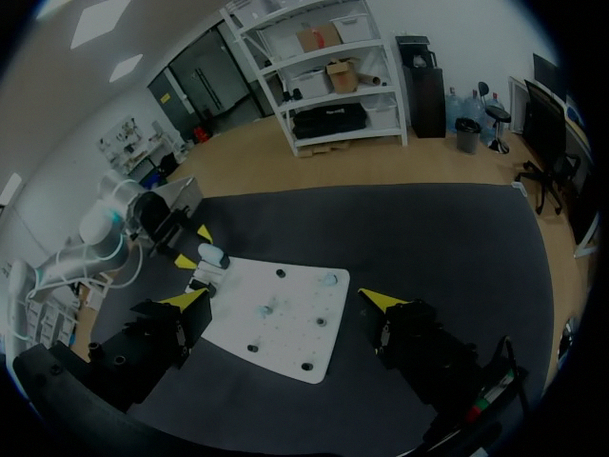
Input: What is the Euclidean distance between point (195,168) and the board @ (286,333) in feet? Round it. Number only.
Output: 12
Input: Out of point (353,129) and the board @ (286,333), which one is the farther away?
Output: point (353,129)
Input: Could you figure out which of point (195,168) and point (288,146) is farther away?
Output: point (195,168)
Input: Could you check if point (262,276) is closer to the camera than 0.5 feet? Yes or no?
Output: No
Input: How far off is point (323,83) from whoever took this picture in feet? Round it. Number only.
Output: 4
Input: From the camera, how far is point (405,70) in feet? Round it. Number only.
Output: 4
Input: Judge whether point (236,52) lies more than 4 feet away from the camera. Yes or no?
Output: Yes
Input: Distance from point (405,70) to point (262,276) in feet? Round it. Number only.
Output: 7
